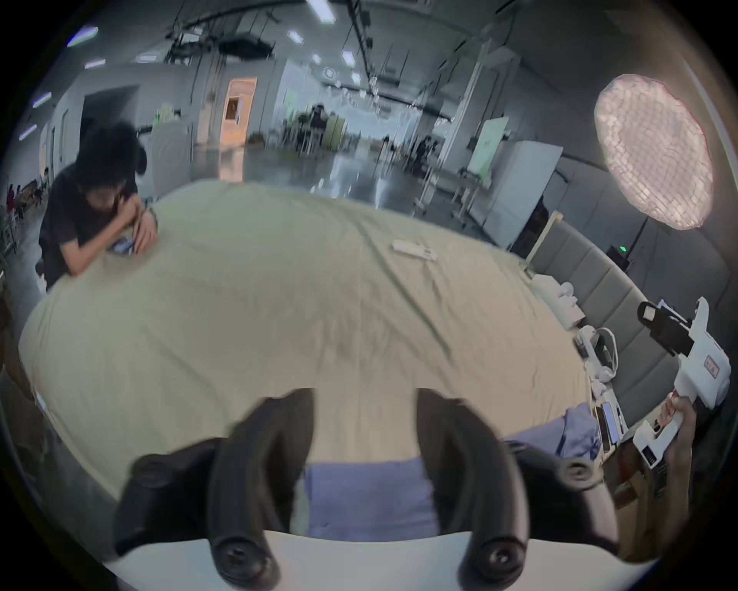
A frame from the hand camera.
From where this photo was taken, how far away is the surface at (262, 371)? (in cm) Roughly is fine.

Approximately 27cm.

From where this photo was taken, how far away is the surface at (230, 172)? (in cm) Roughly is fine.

Approximately 260cm.

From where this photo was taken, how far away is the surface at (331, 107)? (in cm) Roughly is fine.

Approximately 469cm.

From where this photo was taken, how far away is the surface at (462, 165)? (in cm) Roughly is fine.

Approximately 473cm.

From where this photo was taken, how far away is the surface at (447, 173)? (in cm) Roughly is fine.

Approximately 275cm.

